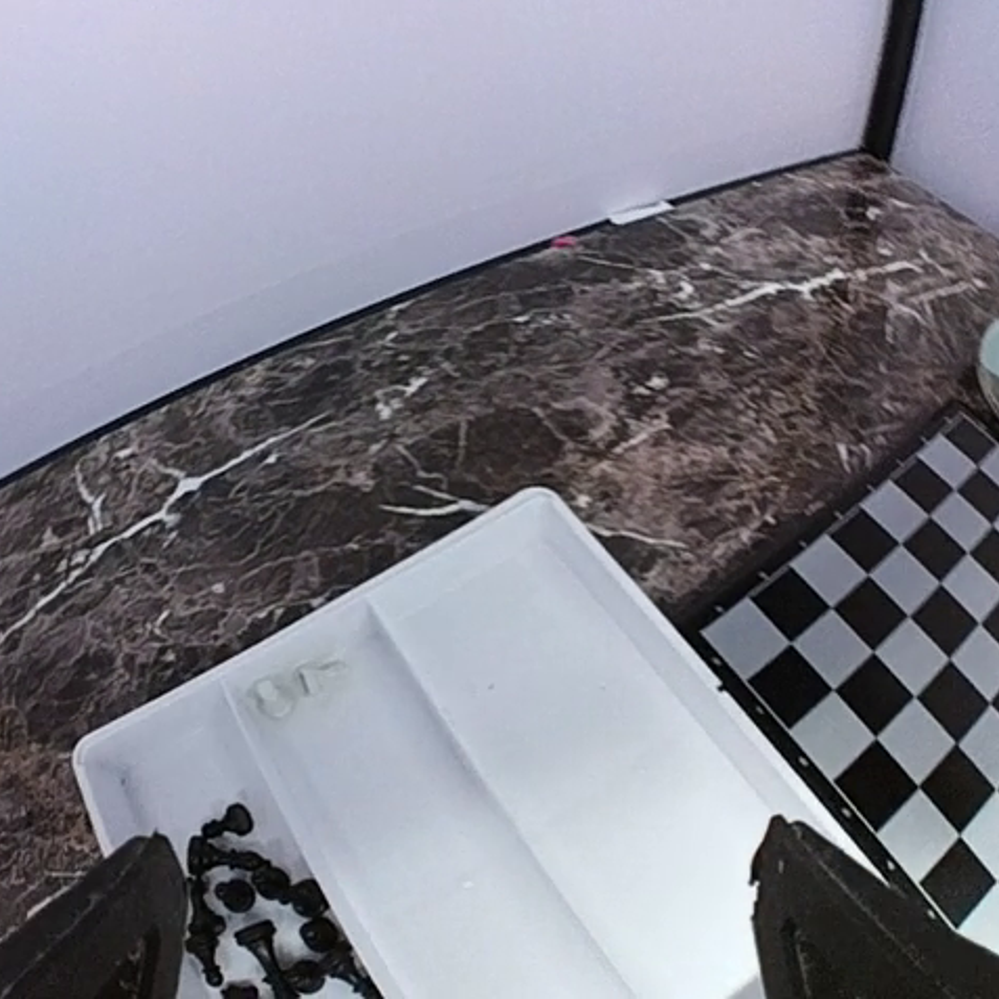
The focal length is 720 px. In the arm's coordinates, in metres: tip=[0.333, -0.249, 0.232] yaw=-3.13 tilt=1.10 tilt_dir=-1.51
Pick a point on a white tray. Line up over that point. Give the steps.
White tray: pixel (524, 794)
Going straight down, the gripper lands at: (522, 950)
Gap right in the image ~ 0.004 m
Gap up in the image ~ 0.071 m
Image right, in the arm's axes = (cos(yaw), sin(yaw)) = (cos(-3.13), sin(-3.13)) = (-1.000, -0.012)
Image up, in the arm's axes = (-sin(yaw), cos(yaw)) = (0.012, -1.000)
Move = gap right * image right + gap up * image up = 0.004 * (-1.000, -0.012) + 0.071 * (0.012, -1.000) = (-0.003, -0.071) m
Target = tip + move = (0.333, -0.249) + (-0.003, -0.071) = (0.330, -0.320) m
Length of the move = sqrt((-0.003)**2 + (-0.071)**2) = 0.071 m
Lined up before the move (within 0.02 m)? 0.071 >= 0.02, so no
